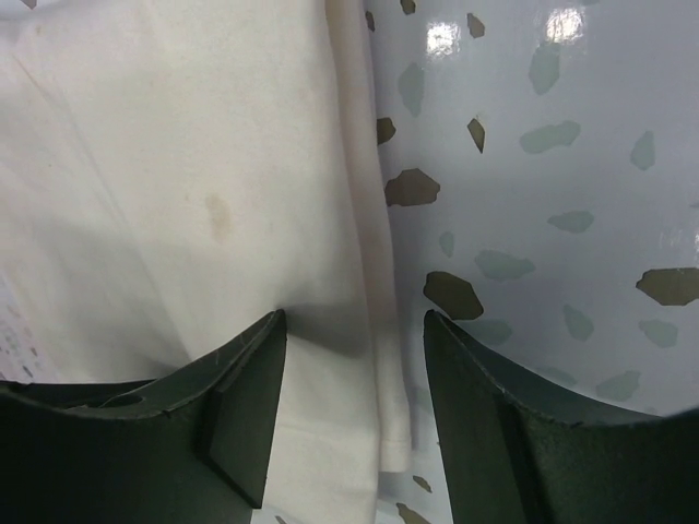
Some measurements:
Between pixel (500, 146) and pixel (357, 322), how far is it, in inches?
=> 3 in
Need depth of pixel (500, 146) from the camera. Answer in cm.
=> 12 cm
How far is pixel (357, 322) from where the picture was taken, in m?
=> 0.14 m
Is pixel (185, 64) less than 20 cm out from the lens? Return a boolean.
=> True
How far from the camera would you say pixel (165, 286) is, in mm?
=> 187 mm
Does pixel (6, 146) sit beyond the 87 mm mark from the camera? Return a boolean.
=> True
